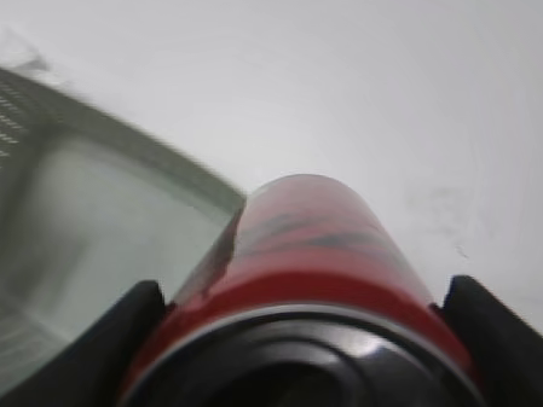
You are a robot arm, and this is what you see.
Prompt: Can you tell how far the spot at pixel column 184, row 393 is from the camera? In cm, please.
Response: 8.1

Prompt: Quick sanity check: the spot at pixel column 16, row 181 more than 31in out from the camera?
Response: no

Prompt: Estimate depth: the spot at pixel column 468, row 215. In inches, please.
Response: 15.7

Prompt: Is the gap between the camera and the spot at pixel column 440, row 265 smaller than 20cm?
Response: no

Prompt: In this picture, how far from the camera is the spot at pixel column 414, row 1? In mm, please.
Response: 429

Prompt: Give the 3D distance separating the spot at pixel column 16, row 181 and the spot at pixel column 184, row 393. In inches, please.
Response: 15.0

